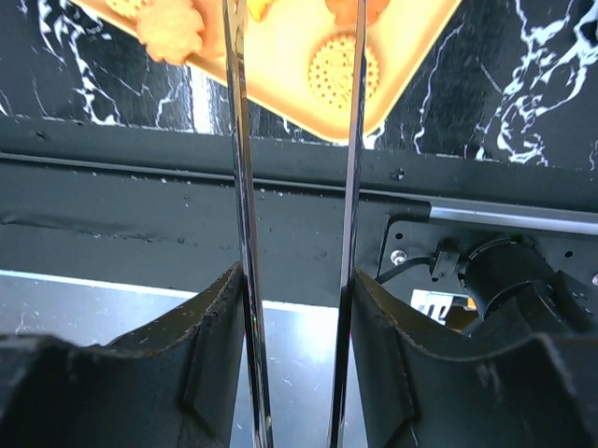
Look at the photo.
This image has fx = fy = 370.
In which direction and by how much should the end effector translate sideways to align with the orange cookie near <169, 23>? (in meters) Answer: 0.082 left
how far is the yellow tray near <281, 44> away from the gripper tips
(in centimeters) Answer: 17.6
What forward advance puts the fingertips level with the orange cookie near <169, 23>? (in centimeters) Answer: 16.7
